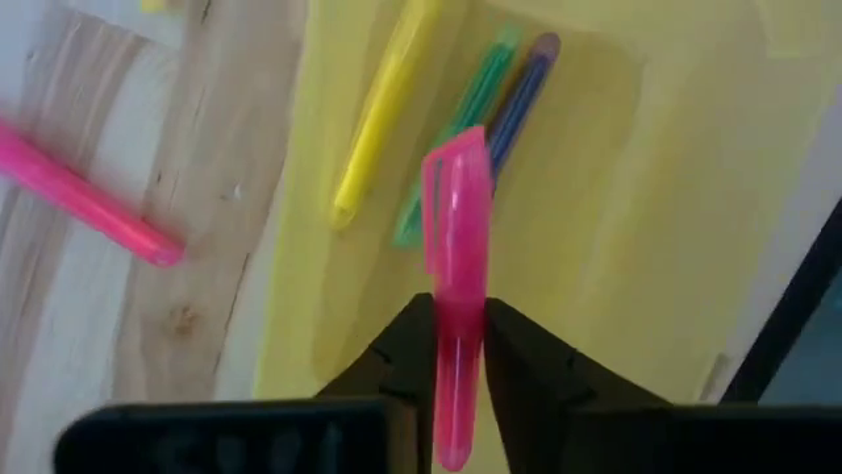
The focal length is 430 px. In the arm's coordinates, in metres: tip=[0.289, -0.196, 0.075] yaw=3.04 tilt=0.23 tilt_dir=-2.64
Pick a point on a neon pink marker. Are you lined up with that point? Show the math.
Neon pink marker: pixel (458, 250)
Going straight down, the gripper lands at: (464, 315)
Offset right in the image ≈ -0.004 m
Offset up in the image ≈ 0.019 m
Image right, in the arm's axes = (cos(yaw), sin(yaw)) = (cos(3.04), sin(3.04)) = (-0.995, 0.101)
Image up, in the arm's axes = (-sin(yaw), cos(yaw)) = (-0.101, -0.995)
Move = offset right * image right + offset up * image up = -0.004 * (-0.995, 0.101) + 0.019 * (-0.101, -0.995) = (0.002, -0.019) m
New position = tip + move = (0.289, -0.196) + (0.002, -0.019) = (0.291, -0.215) m
Distance to move = sqrt(0.002^2 + (-0.019)^2) = 0.019 m
Lined up (within 0.02 m)? 0.019 < 0.02, so yes
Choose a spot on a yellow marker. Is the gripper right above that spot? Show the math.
Yellow marker: pixel (382, 112)
Going straight down, the gripper lands at: (464, 315)
Offset right in the image ≈ -0.015 m
Offset up in the image ≈ 0.054 m
Image right, in the arm's axes = (cos(yaw), sin(yaw)) = (cos(3.04), sin(3.04)) = (-0.995, 0.101)
Image up, in the arm's axes = (-sin(yaw), cos(yaw)) = (-0.101, -0.995)
Move = offset right * image right + offset up * image up = -0.015 * (-0.995, 0.101) + 0.054 * (-0.101, -0.995) = (0.009, -0.055) m
New position = tip + move = (0.289, -0.196) + (0.009, -0.055) = (0.298, -0.251) m
Distance to move = sqrt(0.009^2 + (-0.055)^2) = 0.056 m
Lined up (within 0.02 m)? 0.056 >= 0.02, so no
